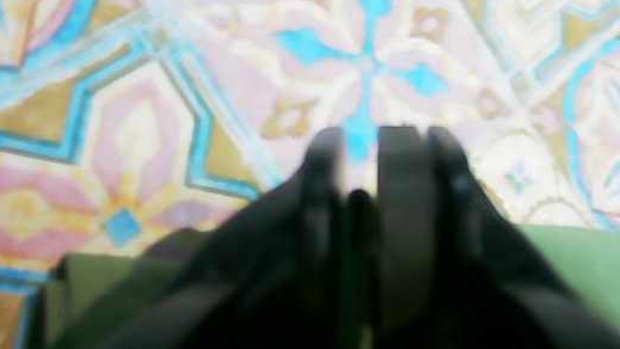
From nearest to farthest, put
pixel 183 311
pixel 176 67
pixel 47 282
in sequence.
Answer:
pixel 183 311, pixel 47 282, pixel 176 67

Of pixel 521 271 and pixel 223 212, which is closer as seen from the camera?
pixel 521 271

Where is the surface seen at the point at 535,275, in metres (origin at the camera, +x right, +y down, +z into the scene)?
(0.031, 0.014, 0.085)

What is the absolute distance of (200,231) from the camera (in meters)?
0.180

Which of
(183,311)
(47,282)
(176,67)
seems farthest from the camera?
(176,67)

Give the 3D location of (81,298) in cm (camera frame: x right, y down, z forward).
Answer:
(-5.2, 2.9, 15.4)

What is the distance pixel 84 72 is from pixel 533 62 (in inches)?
5.90

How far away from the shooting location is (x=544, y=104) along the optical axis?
0.228 meters

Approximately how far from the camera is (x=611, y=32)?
9.75 inches

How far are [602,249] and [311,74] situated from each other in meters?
0.110

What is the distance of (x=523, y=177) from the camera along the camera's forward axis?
0.714 feet

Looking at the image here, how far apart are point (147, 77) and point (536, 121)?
13.1cm

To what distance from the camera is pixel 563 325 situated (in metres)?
0.073

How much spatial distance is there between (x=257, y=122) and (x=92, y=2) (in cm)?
5.4

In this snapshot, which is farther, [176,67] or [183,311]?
[176,67]

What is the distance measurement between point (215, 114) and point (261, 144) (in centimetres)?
1.5

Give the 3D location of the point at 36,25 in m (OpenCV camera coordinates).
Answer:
(-0.070, -0.038, 0.179)

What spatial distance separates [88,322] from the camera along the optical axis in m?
0.151

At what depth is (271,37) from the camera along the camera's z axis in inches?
7.87

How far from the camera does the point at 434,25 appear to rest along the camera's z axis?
22.0 cm

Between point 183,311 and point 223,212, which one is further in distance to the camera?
point 223,212

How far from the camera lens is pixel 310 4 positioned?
0.207m
